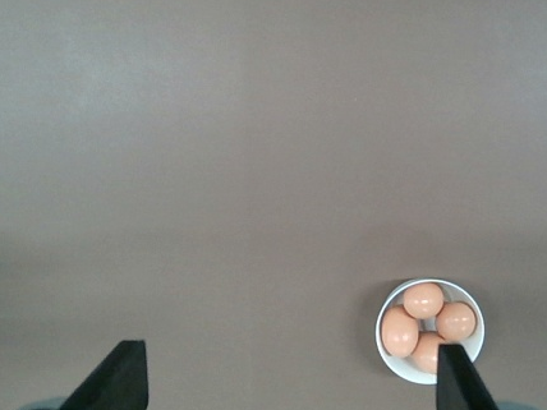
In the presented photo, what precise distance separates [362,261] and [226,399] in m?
0.234

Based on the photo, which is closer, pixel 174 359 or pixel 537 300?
pixel 537 300

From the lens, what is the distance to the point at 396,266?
0.570m

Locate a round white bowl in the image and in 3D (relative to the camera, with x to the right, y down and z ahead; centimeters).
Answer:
(382, 312), at (12.2, 11.9, 54.9)

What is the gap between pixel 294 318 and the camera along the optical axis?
59.3 cm

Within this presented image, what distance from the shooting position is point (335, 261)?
578mm

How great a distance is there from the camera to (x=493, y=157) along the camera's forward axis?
1.773ft

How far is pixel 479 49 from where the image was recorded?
526 mm

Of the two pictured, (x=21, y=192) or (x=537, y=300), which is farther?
(x=21, y=192)

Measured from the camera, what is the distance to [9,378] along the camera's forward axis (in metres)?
0.641

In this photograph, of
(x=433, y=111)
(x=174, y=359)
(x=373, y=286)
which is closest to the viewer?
(x=433, y=111)

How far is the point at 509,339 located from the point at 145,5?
1.876ft

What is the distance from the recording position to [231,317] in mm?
601

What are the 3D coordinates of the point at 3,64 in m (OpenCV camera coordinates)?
(-0.307, -0.161, 0.589)

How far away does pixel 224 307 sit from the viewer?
600mm

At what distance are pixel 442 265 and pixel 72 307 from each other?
0.440 meters

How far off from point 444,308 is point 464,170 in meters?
0.158

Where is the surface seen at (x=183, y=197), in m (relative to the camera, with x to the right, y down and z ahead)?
(-0.103, -0.010, 0.587)
